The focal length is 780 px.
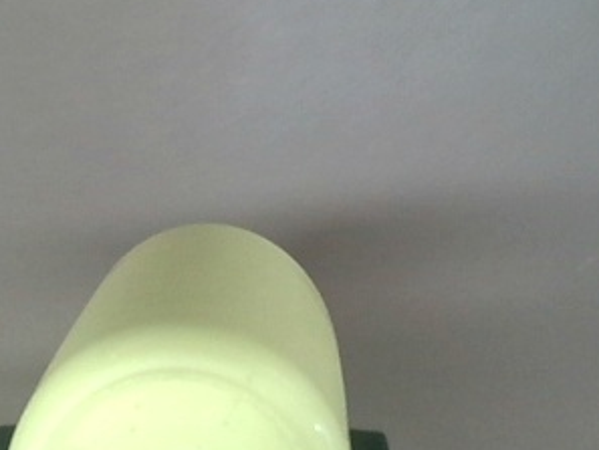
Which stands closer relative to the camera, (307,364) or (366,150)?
(307,364)

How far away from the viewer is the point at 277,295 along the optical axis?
16.3cm

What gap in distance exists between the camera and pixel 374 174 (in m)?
0.36

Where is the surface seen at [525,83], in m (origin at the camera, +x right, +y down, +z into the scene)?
(0.099, -0.063, 0.348)

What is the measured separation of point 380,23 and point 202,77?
0.276 feet

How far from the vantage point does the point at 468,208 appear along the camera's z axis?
1.172 ft

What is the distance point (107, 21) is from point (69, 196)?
8.5 cm

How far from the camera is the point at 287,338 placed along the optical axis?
13.8 cm

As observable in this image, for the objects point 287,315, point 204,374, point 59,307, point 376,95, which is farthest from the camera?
point 59,307

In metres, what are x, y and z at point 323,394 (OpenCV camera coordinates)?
(0.004, 0.027, 0.128)

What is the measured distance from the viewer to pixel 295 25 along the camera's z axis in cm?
35.0

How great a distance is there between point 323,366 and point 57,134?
25.8 centimetres

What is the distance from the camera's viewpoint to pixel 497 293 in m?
0.36

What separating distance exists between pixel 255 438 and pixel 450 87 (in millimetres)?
260

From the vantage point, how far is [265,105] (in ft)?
1.17

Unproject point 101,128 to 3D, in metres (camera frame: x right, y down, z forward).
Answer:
(-0.094, -0.046, 0.362)

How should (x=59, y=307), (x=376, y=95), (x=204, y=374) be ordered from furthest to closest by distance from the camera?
1. (x=59, y=307)
2. (x=376, y=95)
3. (x=204, y=374)

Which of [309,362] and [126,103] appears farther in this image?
[126,103]

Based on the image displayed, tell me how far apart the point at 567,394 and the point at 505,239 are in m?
0.08

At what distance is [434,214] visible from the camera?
358mm

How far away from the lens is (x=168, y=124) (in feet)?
1.18

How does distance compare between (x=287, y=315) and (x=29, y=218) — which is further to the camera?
(x=29, y=218)

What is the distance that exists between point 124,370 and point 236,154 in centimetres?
24.8
